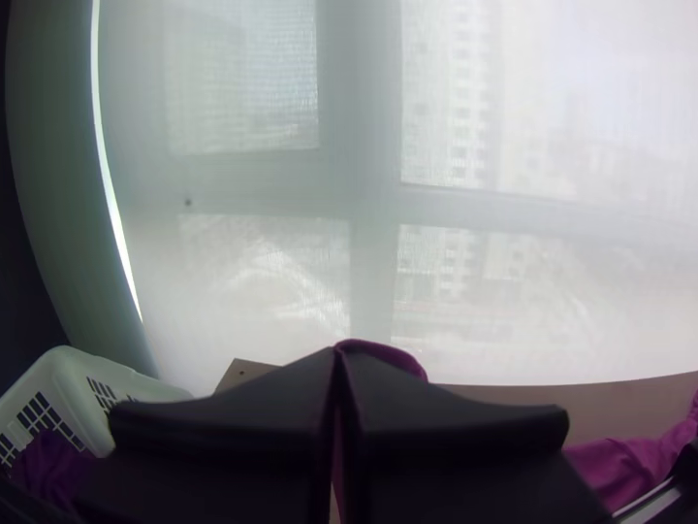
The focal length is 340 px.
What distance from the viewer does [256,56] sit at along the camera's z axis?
0.44 m

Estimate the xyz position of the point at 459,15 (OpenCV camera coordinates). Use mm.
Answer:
(165, -363, 374)

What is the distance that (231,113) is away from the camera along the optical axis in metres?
0.48

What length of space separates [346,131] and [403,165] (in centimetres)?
10.1

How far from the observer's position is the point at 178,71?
462 millimetres

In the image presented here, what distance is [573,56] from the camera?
363mm

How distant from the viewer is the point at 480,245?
530mm

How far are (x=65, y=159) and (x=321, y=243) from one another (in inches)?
27.61

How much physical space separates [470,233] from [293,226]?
0.30m

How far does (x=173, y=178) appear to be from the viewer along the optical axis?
0.55m

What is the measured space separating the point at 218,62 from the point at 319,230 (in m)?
0.34

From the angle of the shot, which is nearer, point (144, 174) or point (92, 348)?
point (144, 174)

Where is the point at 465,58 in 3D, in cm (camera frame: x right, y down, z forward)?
(17.4, -29.8, 40.5)

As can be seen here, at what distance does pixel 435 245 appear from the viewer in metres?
0.54

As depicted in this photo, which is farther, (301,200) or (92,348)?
(92,348)

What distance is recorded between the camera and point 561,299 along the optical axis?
541 mm

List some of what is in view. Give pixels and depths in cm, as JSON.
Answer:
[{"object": "white basket", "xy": [79, 379], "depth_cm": 43.7}]
